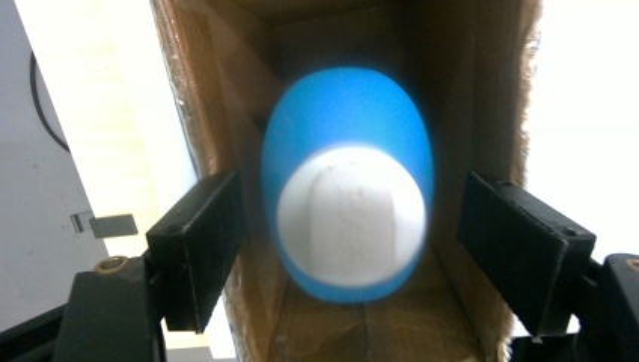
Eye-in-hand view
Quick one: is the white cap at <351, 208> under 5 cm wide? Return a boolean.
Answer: true
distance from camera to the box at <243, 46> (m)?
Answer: Around 0.150 m.
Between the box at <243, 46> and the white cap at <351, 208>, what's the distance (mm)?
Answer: Roughly 117 mm.
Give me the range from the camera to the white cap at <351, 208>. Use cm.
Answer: Around 6.5 cm.
